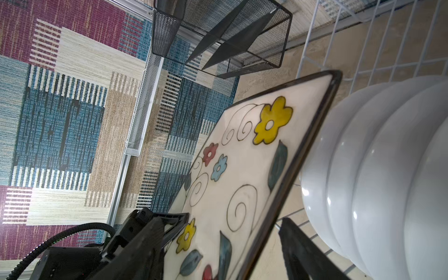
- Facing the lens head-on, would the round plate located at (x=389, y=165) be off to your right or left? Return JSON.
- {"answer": "left"}
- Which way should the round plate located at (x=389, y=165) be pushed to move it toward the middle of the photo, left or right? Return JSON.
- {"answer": "left"}
